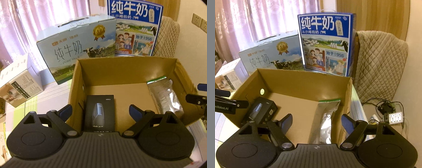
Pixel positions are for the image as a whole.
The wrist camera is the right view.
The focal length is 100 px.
* **depth at the cardboard box at pixel <303, 78>:** 31 cm
* **farther from viewpoint point <262, 120> vs point <361, 159>:** point <262, 120>
* **point <293, 8> camera range:** 97 cm
* **point <262, 34> range from camera:** 112 cm
